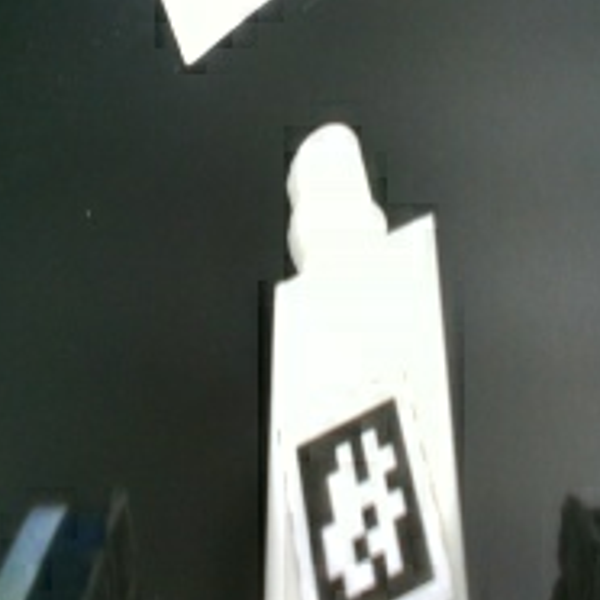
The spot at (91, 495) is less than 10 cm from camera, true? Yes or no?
No.
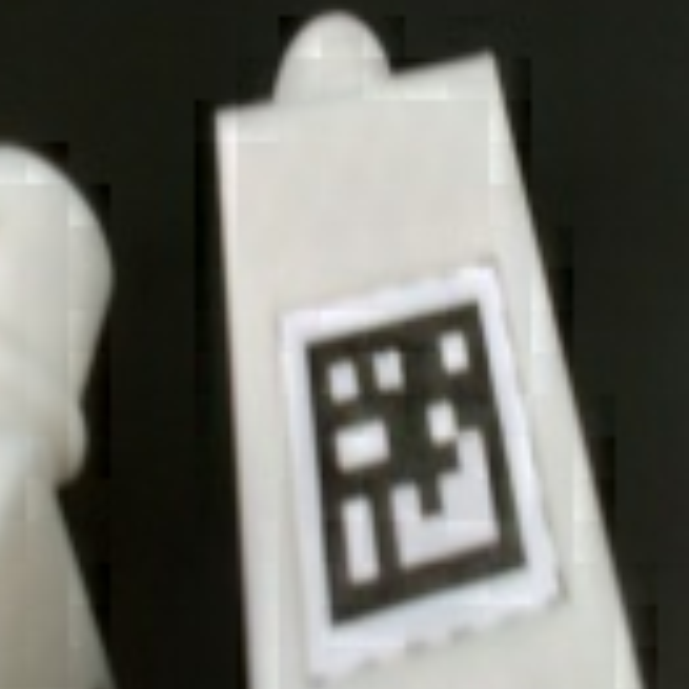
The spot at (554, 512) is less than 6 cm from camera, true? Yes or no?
No.
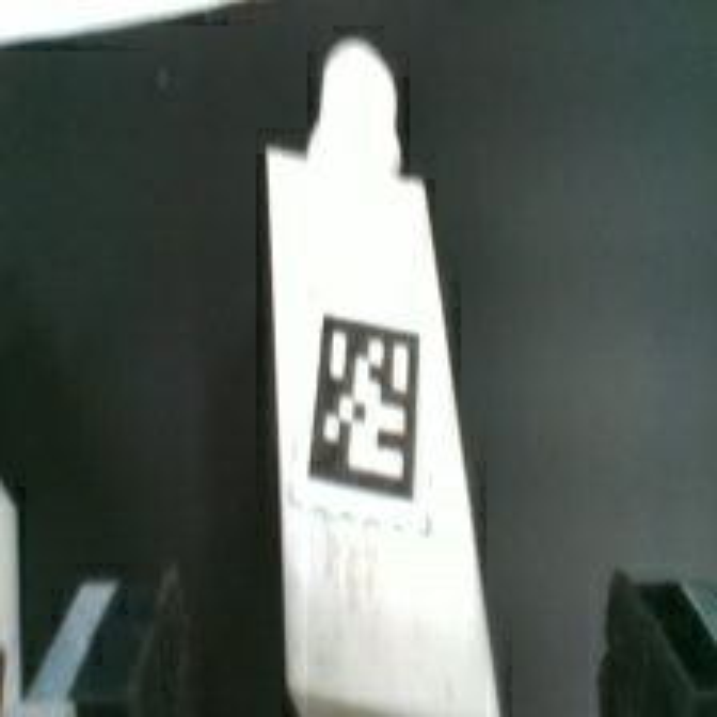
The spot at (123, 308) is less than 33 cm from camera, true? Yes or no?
Yes.
